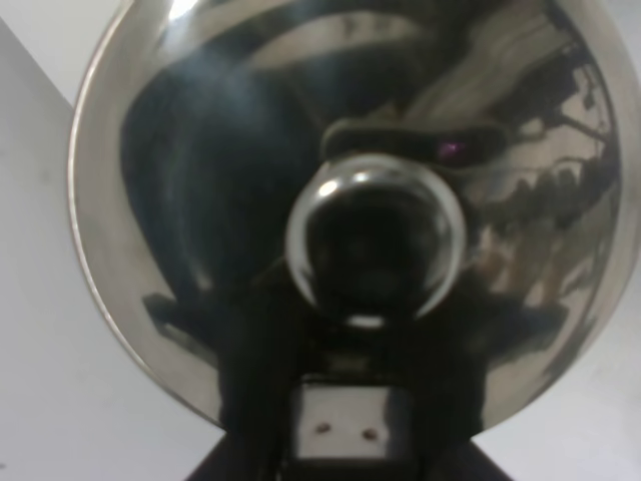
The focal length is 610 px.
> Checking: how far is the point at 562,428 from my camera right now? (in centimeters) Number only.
25.9
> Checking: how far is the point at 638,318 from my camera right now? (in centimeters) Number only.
20.7
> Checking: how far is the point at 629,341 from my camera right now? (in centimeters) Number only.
21.4
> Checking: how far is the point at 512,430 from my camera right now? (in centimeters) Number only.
27.8
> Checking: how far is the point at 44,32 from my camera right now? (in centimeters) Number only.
29.2
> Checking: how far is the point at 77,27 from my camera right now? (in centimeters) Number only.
27.9
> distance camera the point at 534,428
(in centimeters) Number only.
26.8
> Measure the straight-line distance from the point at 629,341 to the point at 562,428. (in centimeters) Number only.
6.3
